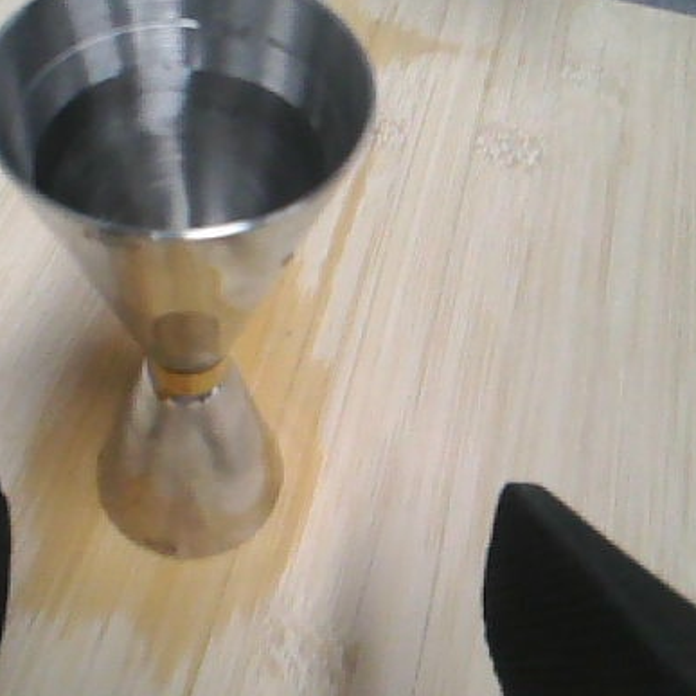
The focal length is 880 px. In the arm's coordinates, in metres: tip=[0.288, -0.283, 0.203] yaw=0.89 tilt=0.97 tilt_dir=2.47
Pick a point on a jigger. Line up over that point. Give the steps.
Jigger: at (173, 107)
Going straight down, the gripper lands at: (243, 666)
Gap right in the picture: about -0.012 m
Gap up in the picture: about 0.050 m
Picture right, in the arm's axes = (cos(yaw), sin(yaw)) = (cos(0.89), sin(0.89)) = (0.629, 0.777)
Picture up, in the arm's axes = (-sin(yaw), cos(yaw)) = (-0.777, 0.629)
Move = gap right * picture right + gap up * picture up = -0.012 * (0.629, 0.777) + 0.050 * (-0.777, 0.629) = (-0.046, 0.022) m
Target = tip + move = (0.288, -0.283) + (-0.046, 0.022) = (0.242, -0.261) m
Distance to move = sqrt((-0.046)^2 + 0.022^2) = 0.051 m
Already lined up (within 0.02 m)? 0.051 >= 0.02, so no
